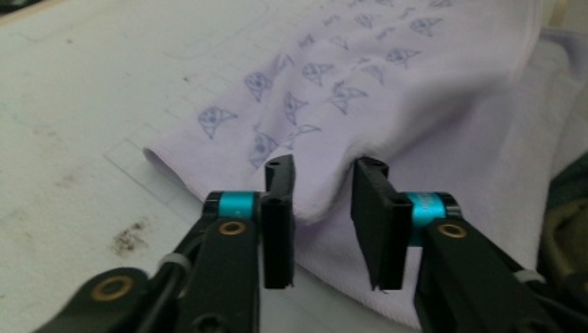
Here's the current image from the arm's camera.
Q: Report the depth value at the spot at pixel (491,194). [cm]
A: 18.7 centimetres
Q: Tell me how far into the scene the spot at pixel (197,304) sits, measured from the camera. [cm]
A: 4.9 centimetres
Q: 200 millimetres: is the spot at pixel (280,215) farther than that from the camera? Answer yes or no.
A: no
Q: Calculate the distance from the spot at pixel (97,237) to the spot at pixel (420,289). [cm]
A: 18.6 centimetres
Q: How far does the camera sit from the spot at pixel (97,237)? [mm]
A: 182 millimetres
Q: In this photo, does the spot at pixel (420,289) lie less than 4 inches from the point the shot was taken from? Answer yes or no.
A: yes
